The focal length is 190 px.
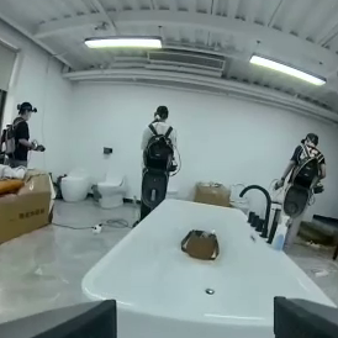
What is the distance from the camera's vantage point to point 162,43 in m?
2.527

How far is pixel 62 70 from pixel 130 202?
3.097 meters

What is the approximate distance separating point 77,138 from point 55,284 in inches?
136.45

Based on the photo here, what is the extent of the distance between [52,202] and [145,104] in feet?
8.443

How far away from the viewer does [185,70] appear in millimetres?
3193

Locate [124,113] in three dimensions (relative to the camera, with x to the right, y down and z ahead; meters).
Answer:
(-0.922, -1.136, 3.868)

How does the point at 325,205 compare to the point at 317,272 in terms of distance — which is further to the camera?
the point at 325,205

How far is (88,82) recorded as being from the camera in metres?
3.967

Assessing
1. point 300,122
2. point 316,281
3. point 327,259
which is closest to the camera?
point 316,281

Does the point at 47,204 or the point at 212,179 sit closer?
the point at 47,204

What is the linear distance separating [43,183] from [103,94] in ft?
8.477

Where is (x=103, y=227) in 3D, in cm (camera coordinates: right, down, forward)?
(-87.7, 73.4, 230.3)

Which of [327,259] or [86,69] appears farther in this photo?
[86,69]

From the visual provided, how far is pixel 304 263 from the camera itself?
1.754 meters

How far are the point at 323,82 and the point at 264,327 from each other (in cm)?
321.8

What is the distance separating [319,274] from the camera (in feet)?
4.784

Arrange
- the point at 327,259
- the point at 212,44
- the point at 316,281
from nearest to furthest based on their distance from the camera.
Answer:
the point at 316,281 < the point at 327,259 < the point at 212,44

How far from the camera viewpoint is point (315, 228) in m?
2.793

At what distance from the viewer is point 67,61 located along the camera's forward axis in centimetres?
335.1

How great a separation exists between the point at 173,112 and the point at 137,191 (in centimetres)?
173.5

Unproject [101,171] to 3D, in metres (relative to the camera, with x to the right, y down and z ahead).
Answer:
(-1.413, 0.010, 3.902)

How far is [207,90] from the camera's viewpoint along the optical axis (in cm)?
358.9

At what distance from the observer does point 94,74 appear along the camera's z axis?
3.520m
